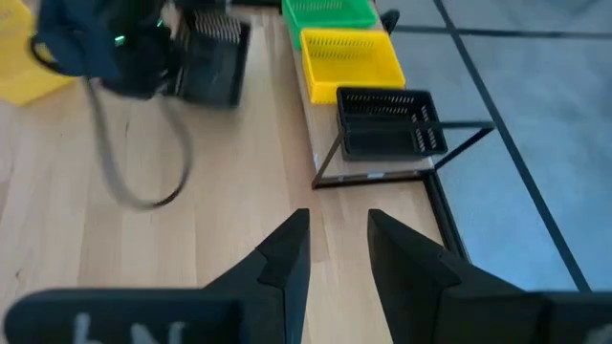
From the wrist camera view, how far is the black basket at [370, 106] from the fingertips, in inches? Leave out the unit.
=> 16.8
